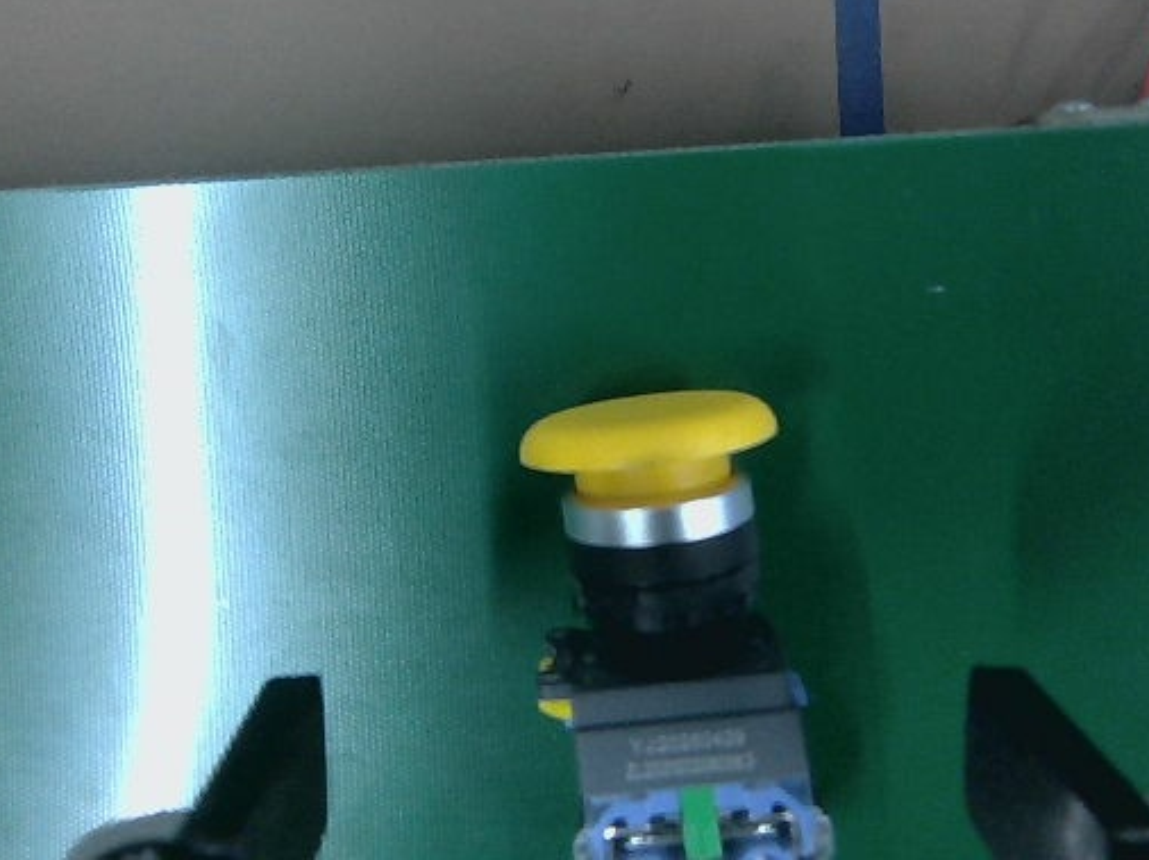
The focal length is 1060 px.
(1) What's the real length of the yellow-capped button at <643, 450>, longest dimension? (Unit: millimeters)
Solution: Roughly 40 mm
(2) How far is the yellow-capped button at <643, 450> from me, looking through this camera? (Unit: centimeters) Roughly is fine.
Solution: Roughly 16 cm
